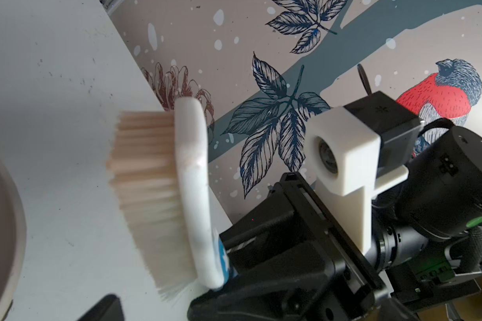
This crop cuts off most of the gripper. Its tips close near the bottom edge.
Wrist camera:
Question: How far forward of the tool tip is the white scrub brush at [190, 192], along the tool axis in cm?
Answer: 0.6

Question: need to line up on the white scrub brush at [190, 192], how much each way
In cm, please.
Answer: left: 1.9 / up: 4.3

